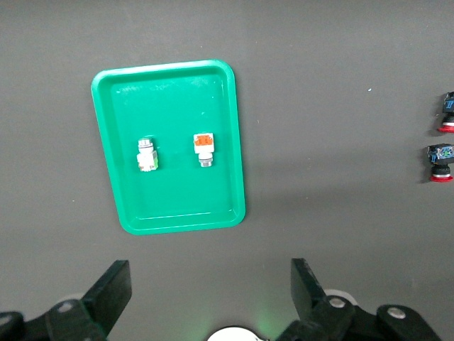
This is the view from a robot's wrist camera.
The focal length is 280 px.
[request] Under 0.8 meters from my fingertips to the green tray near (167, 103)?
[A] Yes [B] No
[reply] [A] Yes
